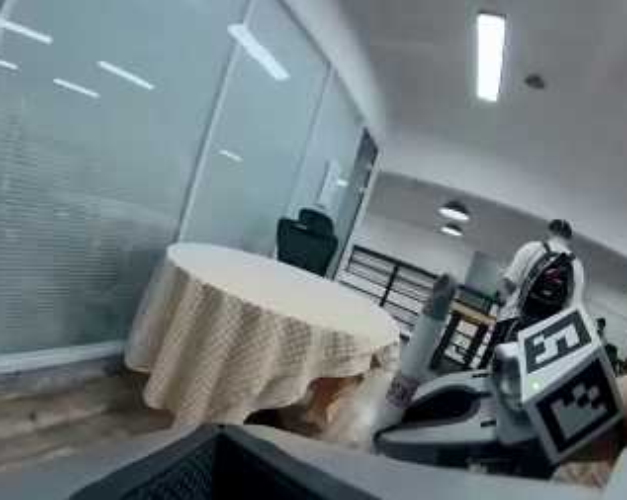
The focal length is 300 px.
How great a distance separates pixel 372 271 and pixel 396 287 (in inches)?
16.47

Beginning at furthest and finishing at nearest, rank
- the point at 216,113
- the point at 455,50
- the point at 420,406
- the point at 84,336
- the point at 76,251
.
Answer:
the point at 455,50, the point at 216,113, the point at 84,336, the point at 76,251, the point at 420,406

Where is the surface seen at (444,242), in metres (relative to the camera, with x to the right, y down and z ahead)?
(2.192, -0.149, 5.149)

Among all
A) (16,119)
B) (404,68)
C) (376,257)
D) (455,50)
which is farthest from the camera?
(376,257)

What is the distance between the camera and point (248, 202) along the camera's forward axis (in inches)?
79.19

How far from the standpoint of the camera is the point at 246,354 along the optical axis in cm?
77.8

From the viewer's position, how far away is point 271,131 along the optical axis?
1997 millimetres

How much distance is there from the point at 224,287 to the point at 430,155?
4.015 metres

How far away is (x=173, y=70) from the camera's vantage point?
3.869 feet

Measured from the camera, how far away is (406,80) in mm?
3754

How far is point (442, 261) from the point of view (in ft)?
16.838

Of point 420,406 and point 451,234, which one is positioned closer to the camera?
point 420,406

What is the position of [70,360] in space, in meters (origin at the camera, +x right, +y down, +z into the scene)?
(-1.156, 0.543, 1.066)

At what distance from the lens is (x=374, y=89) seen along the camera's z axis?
11.061 ft

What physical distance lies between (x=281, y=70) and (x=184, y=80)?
835 mm

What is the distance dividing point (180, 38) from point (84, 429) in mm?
1768

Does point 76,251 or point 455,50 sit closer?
point 76,251

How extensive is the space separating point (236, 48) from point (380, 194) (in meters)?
4.376

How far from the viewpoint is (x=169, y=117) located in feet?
4.085

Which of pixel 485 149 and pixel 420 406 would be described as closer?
pixel 420 406

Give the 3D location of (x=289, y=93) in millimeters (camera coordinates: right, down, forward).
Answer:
(-122, -1110, 2046)

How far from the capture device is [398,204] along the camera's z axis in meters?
5.437

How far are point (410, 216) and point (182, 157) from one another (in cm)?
459.1
